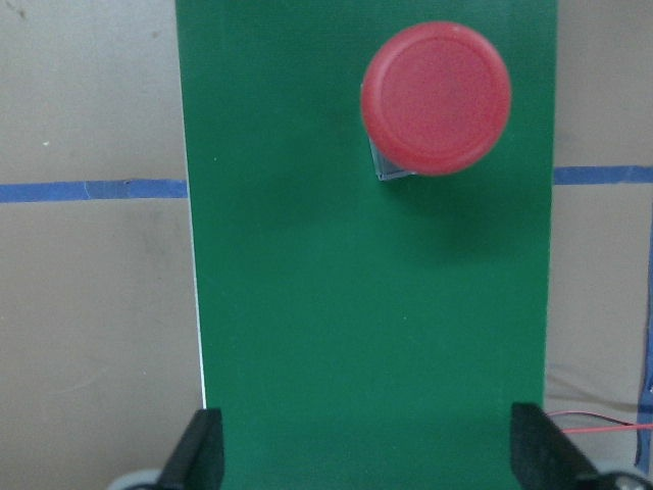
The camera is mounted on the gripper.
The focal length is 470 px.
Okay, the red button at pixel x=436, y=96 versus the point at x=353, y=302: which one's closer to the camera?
It's the red button at pixel x=436, y=96.
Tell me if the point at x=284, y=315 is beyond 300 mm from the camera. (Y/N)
N
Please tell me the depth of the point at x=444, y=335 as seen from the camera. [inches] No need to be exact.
Close to 8 in.
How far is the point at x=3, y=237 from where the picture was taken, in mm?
Maybe 263 mm.
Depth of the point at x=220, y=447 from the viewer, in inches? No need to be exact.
I'd say 6 in.
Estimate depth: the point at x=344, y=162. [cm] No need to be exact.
Depth: 19 cm.
